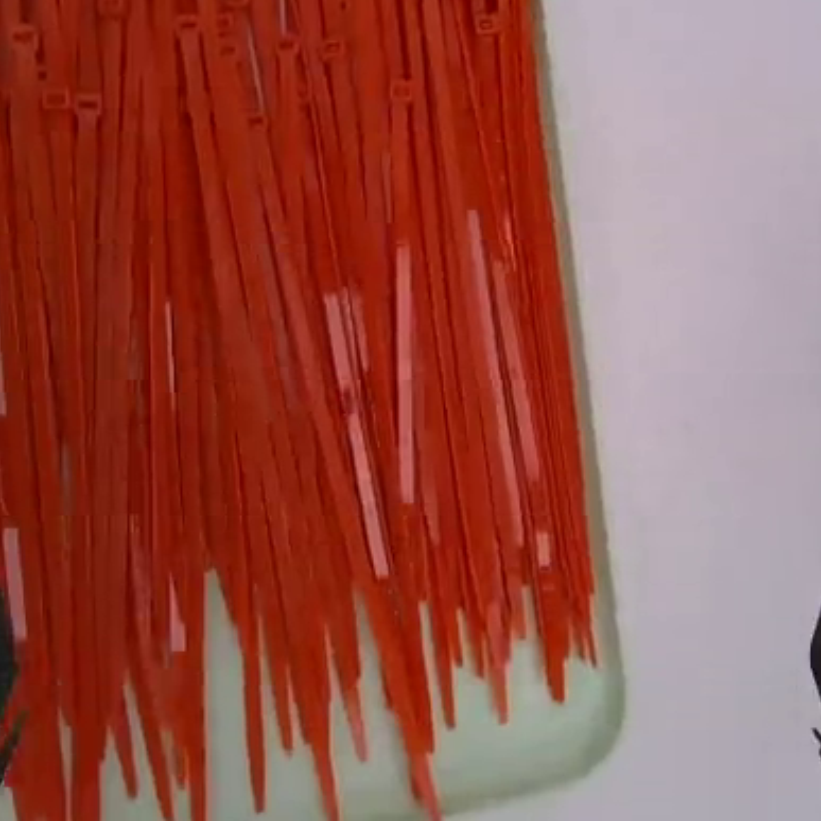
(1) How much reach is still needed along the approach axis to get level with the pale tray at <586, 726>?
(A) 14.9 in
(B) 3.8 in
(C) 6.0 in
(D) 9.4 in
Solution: (C) 6.0 in
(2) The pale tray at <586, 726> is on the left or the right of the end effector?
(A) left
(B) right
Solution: (B) right
